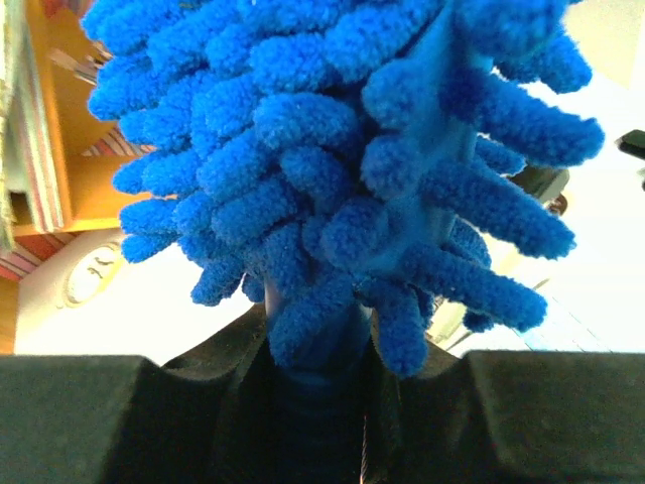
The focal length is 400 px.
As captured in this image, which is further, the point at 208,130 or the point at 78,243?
the point at 78,243

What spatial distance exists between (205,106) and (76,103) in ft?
1.596

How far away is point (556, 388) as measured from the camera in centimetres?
3.3

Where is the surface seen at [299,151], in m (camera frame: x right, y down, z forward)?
(-0.004, -0.014, 0.062)

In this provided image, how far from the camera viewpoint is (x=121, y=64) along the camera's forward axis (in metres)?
0.073

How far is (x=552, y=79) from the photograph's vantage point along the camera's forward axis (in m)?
0.064

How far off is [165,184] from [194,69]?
0.021m

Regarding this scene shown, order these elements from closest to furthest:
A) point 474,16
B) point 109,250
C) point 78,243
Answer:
point 474,16
point 109,250
point 78,243

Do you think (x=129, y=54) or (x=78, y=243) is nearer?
(x=129, y=54)

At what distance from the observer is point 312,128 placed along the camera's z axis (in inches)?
2.37

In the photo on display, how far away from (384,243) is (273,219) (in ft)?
0.064

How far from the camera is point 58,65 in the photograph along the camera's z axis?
1.222ft

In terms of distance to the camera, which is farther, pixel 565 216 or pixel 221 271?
pixel 565 216

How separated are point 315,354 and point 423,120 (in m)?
0.051

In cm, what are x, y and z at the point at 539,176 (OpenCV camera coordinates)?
(13.6, -4.1, 24.7)

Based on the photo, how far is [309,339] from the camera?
7.6 centimetres

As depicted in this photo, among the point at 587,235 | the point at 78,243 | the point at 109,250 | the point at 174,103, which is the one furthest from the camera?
the point at 78,243

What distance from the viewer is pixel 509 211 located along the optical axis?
60 millimetres

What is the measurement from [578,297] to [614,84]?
0.199 m

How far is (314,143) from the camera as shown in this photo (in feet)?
0.202

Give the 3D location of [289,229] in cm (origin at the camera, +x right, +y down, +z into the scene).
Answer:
(-0.6, -0.2, 7.0)

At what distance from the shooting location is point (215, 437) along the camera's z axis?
0.054 m
